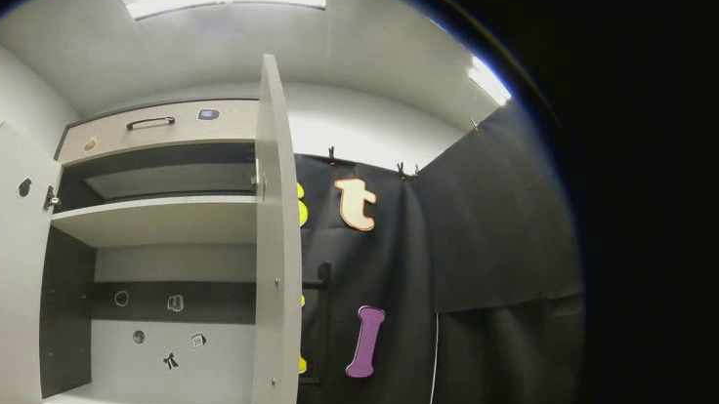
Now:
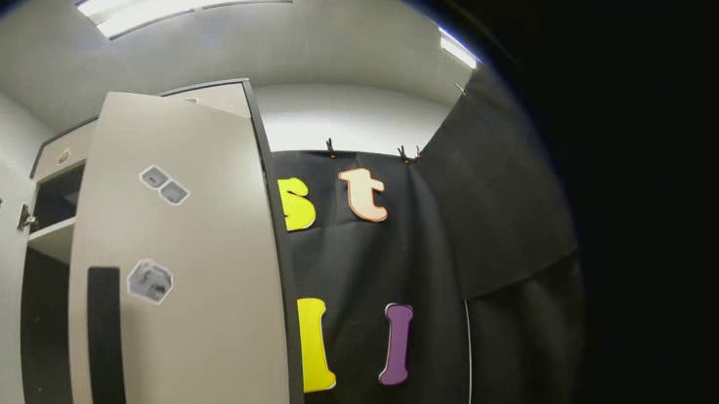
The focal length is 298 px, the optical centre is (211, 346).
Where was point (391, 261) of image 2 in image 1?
[371, 267]
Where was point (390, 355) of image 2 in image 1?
[358, 352]
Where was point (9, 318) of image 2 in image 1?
[32, 293]
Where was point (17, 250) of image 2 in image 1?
[41, 228]
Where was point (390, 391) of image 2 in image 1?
[355, 383]
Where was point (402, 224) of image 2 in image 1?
[388, 236]
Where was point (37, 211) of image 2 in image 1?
[61, 192]
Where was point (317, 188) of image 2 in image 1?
[312, 192]
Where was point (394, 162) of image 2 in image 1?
[391, 177]
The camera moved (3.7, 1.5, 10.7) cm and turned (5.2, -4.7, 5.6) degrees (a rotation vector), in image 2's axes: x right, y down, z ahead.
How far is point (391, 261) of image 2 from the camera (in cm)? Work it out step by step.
Same point in image 1: (371, 267)
Lens distortion: too large to triangulate
Estimated depth ≈ 78.6 cm
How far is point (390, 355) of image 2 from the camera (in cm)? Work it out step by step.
Same point in image 1: (358, 352)
Lens distortion: too large to triangulate
Estimated depth ≈ 78.9 cm
